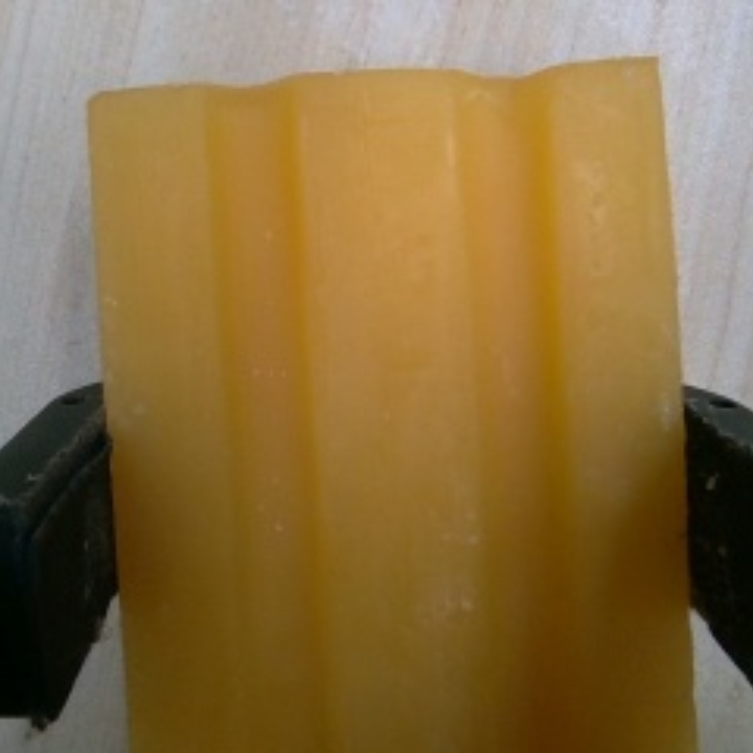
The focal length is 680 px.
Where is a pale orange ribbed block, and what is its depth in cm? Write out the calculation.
Position in the image: (387, 280)
Endpoints: (112, 432), (679, 404)
Size in pixels = sqrt((679 - 112)^2 + (432 - 404)^2) = 568 px
Actual size: about 6.5 cm
Depth = focal length * actual size / size in pixels = 680 * 6.5 / 568 = 7.8 cm
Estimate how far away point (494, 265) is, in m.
0.074
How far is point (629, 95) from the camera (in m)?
0.076
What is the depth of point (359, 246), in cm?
7.2
